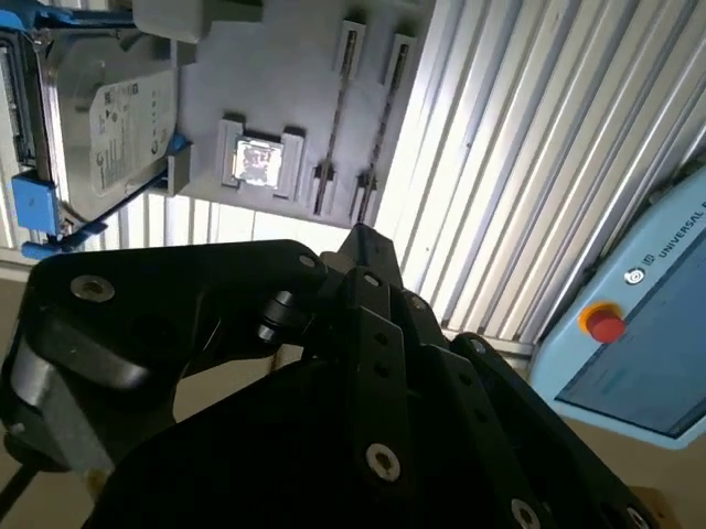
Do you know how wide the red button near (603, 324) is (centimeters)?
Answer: Something like 2.9 cm.
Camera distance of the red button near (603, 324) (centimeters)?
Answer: Estimated at 38.2 cm.
